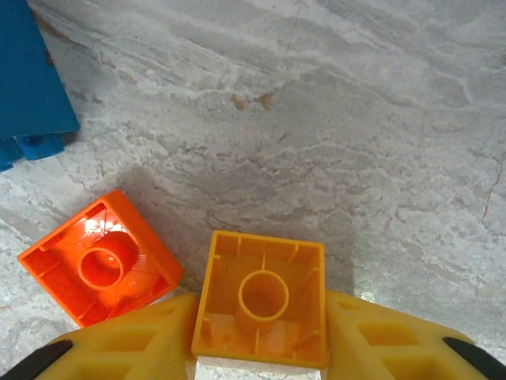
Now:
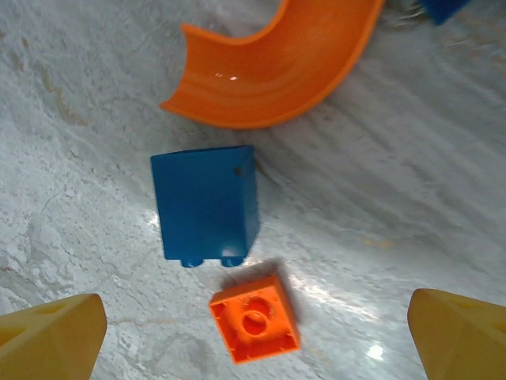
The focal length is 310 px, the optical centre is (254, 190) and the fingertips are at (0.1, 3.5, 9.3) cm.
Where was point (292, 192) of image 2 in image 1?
[108, 54]
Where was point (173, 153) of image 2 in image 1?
out of view
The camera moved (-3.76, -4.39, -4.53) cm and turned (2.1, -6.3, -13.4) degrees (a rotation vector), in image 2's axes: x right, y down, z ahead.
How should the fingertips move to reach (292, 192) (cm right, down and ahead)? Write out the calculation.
Match in image 1: (108, 54)
Lens distortion: small
Corrected for the turn = (108, 54) rotated by (-2.1, 6.3, 13.4) degrees = (181, 48)
Shift in y = 48 - 192 = -144 px
Pixels from centre = 48 - 190 = -142 px
Depth = (focal length * move down - pixels from centre * move ahead) / shift = (310 * (-4.39) - (-142) * (-4.53)) / (-144) = (-1360.9 - 643.26) / (-144) = -2004.16 / (-144) = 13.9 cm
Right of the camera = (x - centre x) * depth / focal length = (292 - 254) * 13.9 / 310 = 1.7 cm
Down from the camera = (y - centre y) * depth / focal length = (192 - 190) * 13.9 / 310 = 0.1 cm
Offset = (right, down, depth) - fingertips = (1.7, 0.1, 13.9) - (0.1, 3.5, 9.3) = (1.6, -3.4, 4.6) cm
Between the fingers? no
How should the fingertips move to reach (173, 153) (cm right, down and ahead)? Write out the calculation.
Match in image 1: out of view, so can't triangulate
Estimated depth: about 10.7 cm
Right of the camera = (x - centre x) * depth / focal length = (173 - 254) * 10.7 / 310 = -2.8 cm
Down from the camera = (y - centre y) * depth / focal length = (153 - 190) * 10.7 / 310 = -1.3 cm
Offset = (right, down, depth) - fingertips = (-2.8, -1.3, 10.7) - (0.1, 3.5, 9.3) = (-2.9, -4.8, 1.4) cm
Between the fingers? no
